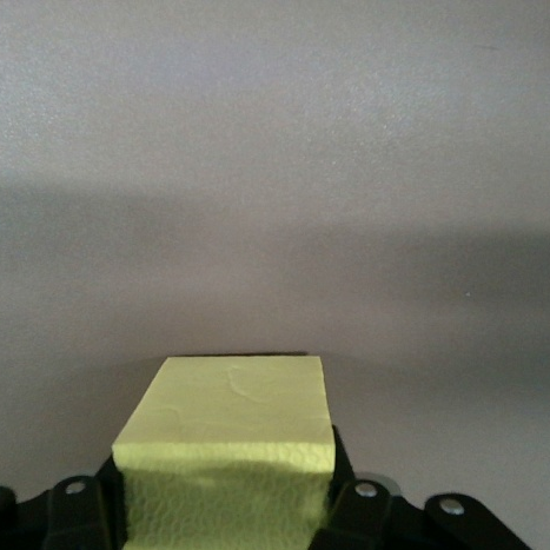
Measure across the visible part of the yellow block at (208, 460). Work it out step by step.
Actual size: about 5.8 cm
Opposite edges: (114, 460), (333, 460)
Size in the image = 333 - 114 = 219 px
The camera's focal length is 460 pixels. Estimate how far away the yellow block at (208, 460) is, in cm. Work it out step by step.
Distance from the camera = focal length * actual size / size in the image = 460 * 5.8 / 219 = 12.2 cm
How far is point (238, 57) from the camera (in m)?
0.16
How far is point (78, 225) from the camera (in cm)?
16.6
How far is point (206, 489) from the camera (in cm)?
12.2
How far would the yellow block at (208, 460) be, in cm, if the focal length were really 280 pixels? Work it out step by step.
Distance from the camera = focal length * actual size / size in the image = 280 * 5.8 / 219 = 7.4 cm
